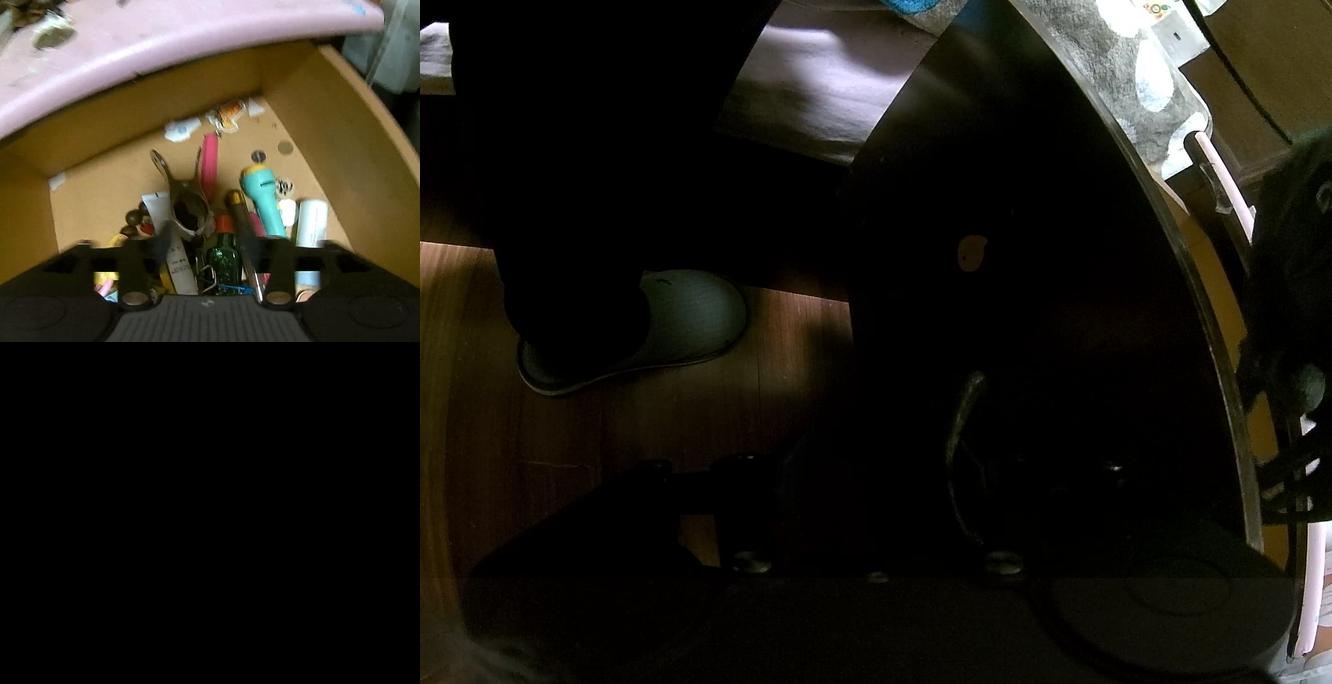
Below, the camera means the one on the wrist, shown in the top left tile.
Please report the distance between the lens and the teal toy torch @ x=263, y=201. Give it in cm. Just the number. 25.2
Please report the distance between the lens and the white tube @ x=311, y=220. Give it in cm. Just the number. 24.2
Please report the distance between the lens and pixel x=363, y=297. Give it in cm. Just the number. 5.3
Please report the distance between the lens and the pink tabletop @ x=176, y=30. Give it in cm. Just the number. 12.6
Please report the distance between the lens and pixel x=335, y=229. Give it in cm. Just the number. 25.8
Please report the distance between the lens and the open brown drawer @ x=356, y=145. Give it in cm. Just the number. 19.1
